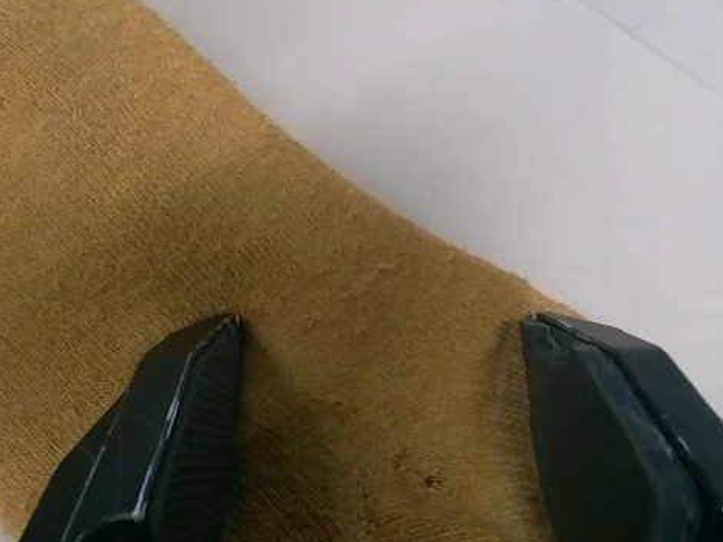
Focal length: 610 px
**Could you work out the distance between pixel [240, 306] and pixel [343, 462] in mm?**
30 mm

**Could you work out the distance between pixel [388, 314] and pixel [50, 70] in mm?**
75 mm

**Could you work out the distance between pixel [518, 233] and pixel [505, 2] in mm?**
94 mm

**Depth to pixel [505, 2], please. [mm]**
186 mm

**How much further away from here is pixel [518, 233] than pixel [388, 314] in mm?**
27 mm

